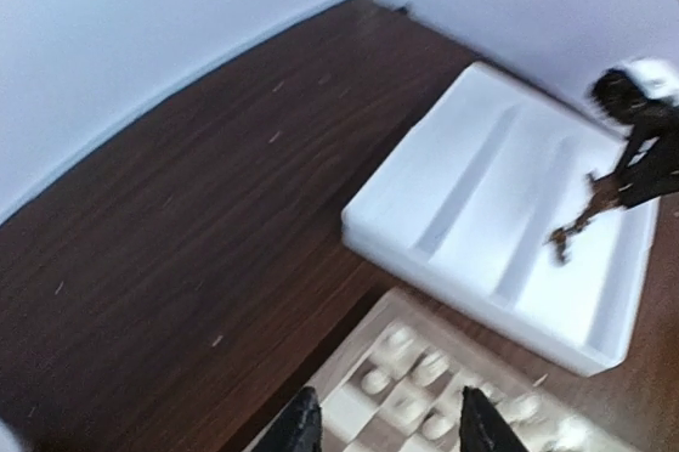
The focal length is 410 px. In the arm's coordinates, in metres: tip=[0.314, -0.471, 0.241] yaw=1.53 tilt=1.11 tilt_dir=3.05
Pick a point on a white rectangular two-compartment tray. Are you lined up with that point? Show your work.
White rectangular two-compartment tray: pixel (458, 210)
Where the gripper would land, going straight down: (359, 451)
Gap right in the image ≈ 0.087 m
Gap up in the image ≈ 0.223 m
Image right, in the arm's axes = (cos(yaw), sin(yaw)) = (cos(1.53), sin(1.53)) = (0.041, 0.999)
Image up, in the arm's axes = (-sin(yaw), cos(yaw)) = (-0.999, 0.041)
Move = gap right · image right + gap up · image up = 0.087 · (0.041, 0.999) + 0.223 · (-0.999, 0.041) = (-0.219, 0.096) m
New position = tip + move = (0.314, -0.471) + (-0.219, 0.096) = (0.095, -0.375) m
Distance to move = √((-0.219)² + 0.096²) = 0.239 m
Lined up (within 0.02 m)? 0.239 ≥ 0.02, so no
